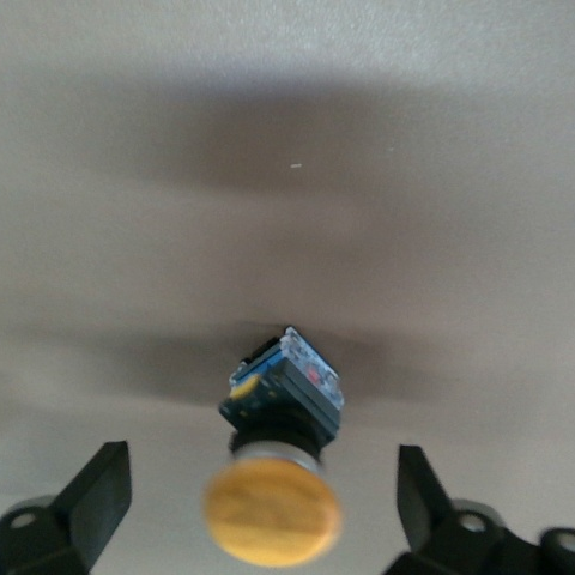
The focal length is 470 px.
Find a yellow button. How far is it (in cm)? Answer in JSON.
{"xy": [273, 514], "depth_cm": 12.6}
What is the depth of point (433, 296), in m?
0.181
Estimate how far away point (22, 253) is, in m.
0.177
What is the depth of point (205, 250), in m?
0.175
